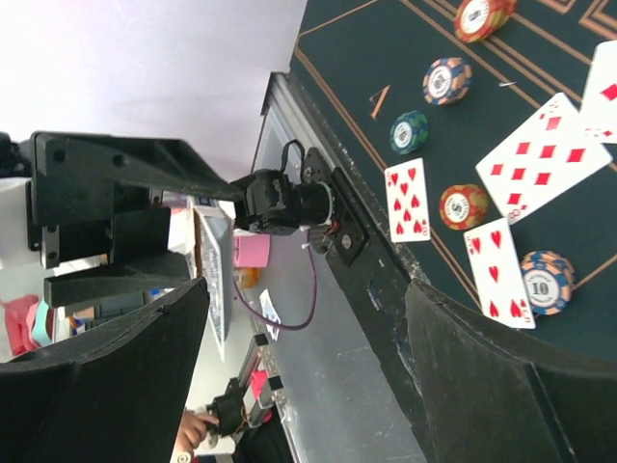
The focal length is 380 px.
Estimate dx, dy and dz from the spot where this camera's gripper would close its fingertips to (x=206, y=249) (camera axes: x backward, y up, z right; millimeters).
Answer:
(-72, 12, -58)

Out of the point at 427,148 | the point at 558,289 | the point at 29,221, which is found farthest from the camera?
the point at 427,148

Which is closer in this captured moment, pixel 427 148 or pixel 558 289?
pixel 558 289

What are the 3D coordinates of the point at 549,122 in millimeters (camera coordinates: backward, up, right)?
(-281, 84, 180)

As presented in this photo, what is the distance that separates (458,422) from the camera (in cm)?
9.4

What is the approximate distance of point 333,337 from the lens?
61.4cm

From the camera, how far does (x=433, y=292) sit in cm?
12.3

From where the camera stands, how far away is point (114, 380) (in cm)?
7.7

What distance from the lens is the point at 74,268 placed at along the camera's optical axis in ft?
0.902

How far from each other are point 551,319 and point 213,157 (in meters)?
0.711

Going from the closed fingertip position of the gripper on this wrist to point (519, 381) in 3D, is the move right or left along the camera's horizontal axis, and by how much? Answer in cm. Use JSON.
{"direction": "right", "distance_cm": 3.9}

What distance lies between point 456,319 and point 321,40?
0.556 meters

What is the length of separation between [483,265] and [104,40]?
61.8 centimetres

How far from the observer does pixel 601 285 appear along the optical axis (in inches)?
10.20

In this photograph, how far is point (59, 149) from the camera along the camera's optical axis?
0.223m

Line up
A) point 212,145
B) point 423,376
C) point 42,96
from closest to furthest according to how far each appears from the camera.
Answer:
point 423,376
point 42,96
point 212,145

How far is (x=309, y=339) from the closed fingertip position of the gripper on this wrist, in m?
0.571

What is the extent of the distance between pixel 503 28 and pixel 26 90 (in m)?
0.670

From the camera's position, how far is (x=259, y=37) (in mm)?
651

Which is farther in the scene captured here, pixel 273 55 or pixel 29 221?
pixel 273 55

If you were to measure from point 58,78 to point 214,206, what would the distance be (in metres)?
0.535

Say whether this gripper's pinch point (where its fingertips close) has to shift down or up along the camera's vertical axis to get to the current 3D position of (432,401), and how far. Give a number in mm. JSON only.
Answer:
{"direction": "down", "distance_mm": 31}

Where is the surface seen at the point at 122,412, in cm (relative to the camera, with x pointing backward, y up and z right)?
(-8.1, -3.8, -4.0)

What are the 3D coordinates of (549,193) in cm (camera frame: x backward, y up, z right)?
(-28.5, 3.2, 18.3)

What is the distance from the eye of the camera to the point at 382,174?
46.3 cm

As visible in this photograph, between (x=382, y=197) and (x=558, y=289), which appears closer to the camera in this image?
(x=558, y=289)

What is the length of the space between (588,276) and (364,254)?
0.279 meters
